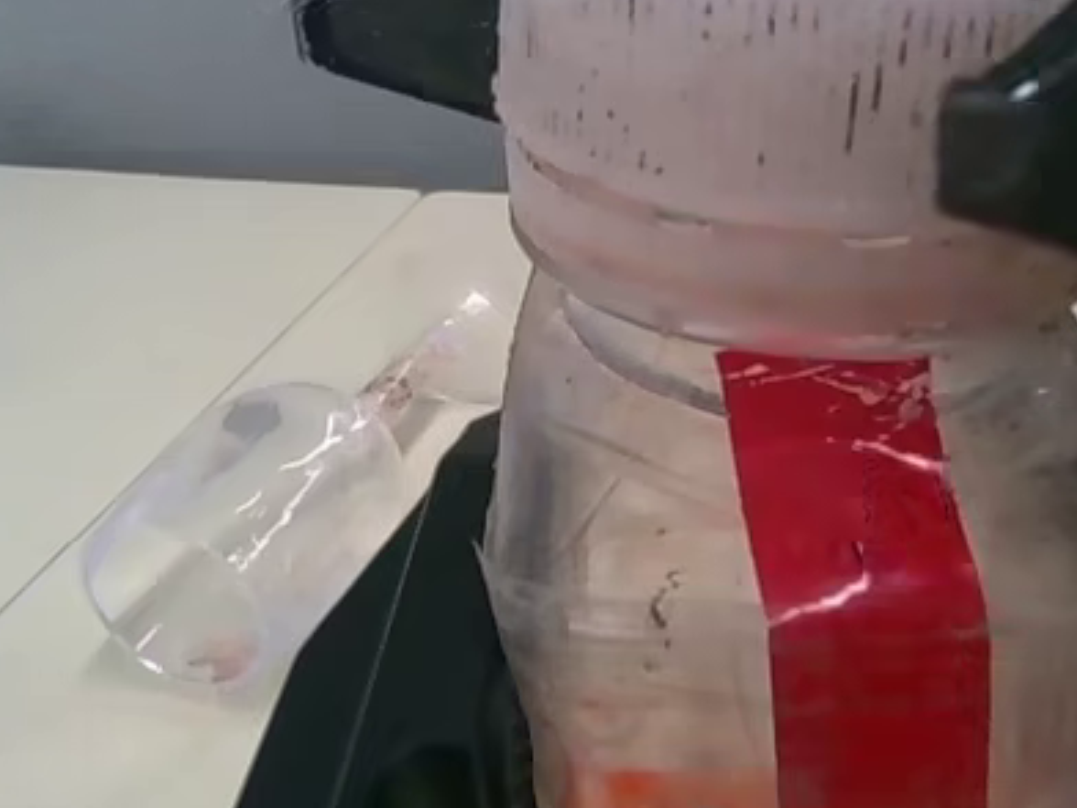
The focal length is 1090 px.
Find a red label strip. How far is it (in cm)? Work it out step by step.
Position in the image: (880, 649)
Opposite edges: (774, 674), (987, 650)
Apparent size = √((987 - 774)² + (674 - 650)²) = 214 px
True size ≈ 1.1 cm
Depth = focal length · true size / apparent size = 1090 · 1.1 / 214 = 5.6 cm
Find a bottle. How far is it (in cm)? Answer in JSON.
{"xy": [836, 562], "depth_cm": 5.6}
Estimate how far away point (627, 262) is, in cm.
5.9
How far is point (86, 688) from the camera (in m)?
0.299
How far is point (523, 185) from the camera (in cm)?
6.2
